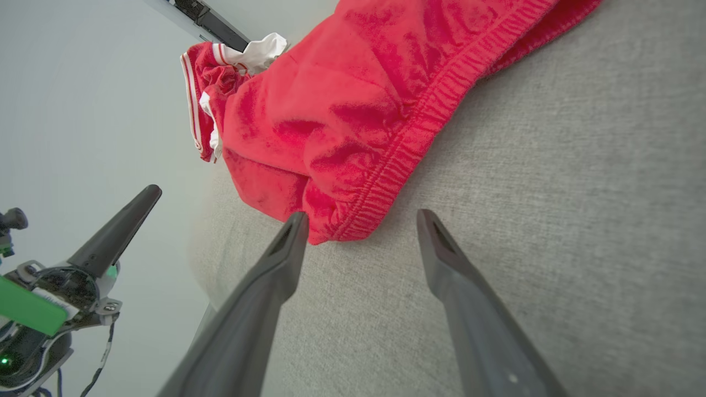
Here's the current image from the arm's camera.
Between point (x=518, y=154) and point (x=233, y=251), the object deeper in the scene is point (x=233, y=251).
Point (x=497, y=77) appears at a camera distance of 14.2 centimeters.
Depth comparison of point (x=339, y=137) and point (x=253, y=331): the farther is point (x=339, y=137).
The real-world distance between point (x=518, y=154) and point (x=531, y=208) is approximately 2.6 centimeters.
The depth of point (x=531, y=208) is 10.9 centimeters.
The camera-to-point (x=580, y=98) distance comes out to 11.1 centimeters.
